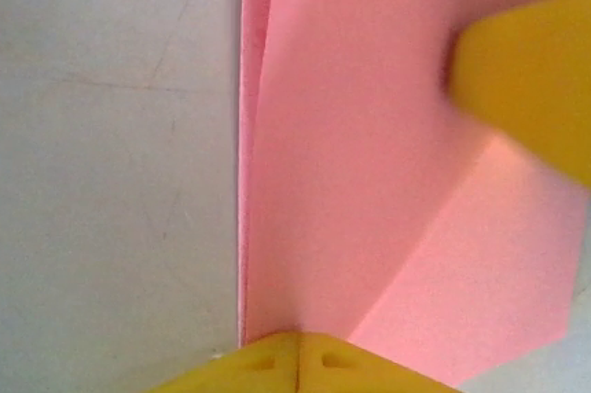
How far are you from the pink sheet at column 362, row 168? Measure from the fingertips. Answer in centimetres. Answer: approximately 3.6 centimetres
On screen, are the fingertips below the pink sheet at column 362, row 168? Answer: yes
